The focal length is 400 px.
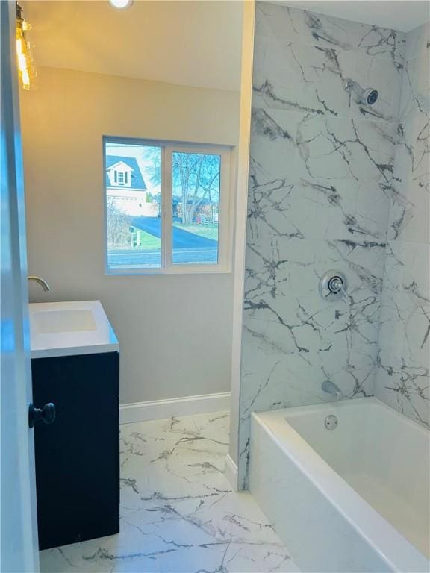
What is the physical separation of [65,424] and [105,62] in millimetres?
2012

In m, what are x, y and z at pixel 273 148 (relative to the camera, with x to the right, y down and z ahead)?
(0.28, -0.67, 1.95)

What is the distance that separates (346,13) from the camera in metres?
1.91

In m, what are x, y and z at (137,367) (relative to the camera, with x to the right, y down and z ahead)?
(-0.55, 0.58, 2.86)

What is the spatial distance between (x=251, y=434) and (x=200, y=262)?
1.32 meters

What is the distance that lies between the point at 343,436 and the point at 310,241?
1084 millimetres

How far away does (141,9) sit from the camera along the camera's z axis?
6.71 ft

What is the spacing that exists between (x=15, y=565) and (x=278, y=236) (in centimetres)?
163

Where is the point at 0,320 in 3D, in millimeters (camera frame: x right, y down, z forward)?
(-395, 63, 742)

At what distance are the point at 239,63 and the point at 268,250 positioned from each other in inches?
51.2

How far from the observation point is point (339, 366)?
7.44 feet

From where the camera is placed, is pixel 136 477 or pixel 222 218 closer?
pixel 136 477

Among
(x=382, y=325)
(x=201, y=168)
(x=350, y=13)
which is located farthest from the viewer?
(x=201, y=168)

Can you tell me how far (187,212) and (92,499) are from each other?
73.6 inches

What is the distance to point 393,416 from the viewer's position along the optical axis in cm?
215

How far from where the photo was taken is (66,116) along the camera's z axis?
243 cm

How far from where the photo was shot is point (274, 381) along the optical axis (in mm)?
2152

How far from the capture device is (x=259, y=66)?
1.87 m

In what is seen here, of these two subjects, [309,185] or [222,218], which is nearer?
[309,185]

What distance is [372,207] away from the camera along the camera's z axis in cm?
218

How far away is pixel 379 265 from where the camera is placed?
225cm

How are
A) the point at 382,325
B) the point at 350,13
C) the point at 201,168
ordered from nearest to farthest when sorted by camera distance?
the point at 350,13, the point at 382,325, the point at 201,168
